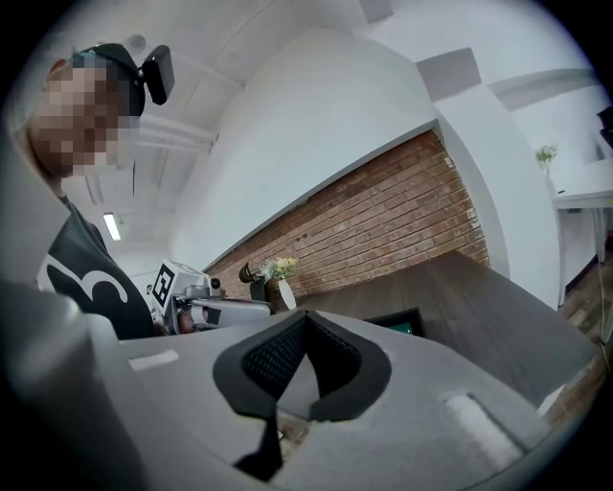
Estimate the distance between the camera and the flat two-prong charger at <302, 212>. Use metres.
I can't spot any flat two-prong charger.
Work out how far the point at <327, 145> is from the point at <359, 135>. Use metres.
The real-world distance between the point at <327, 145> and the point at <359, 135> is approximately 0.186 m.
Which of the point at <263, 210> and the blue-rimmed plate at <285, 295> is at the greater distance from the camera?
I can't see the blue-rimmed plate here.
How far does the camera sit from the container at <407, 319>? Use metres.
The camera is separated from the container at <407, 319> by 0.270 m.
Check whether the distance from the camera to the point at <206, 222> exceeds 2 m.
no
